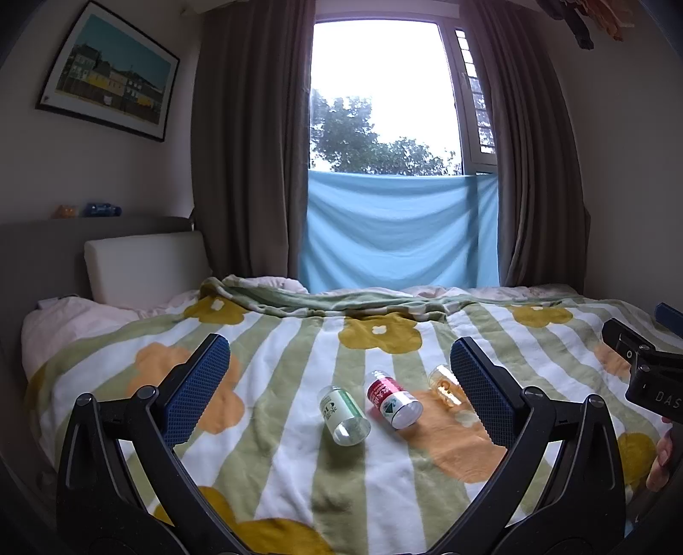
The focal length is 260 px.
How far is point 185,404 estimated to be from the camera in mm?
71

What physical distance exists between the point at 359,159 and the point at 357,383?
1132 mm

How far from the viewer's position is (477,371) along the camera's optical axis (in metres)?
0.085

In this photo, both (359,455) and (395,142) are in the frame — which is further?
(395,142)

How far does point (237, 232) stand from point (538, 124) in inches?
65.92

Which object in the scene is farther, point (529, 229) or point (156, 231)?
point (529, 229)

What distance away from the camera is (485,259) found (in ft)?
4.285

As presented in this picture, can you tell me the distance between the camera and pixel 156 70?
78.4cm

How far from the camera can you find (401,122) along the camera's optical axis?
4.208ft

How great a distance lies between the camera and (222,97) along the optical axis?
1.082 meters

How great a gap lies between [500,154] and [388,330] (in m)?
1.062

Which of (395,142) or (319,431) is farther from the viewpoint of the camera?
(395,142)

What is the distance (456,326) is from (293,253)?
31.71 inches

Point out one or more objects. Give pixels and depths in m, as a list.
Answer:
- bed [299,470]: 0.289 m
- red cup [391,399]: 0.395 m

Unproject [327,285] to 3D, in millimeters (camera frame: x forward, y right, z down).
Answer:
(1390, -75, 127)

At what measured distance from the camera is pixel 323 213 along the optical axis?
133.9 cm

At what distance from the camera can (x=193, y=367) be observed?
3.26 inches

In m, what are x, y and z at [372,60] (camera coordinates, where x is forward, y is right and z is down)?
(1.224, 0.182, -1.192)
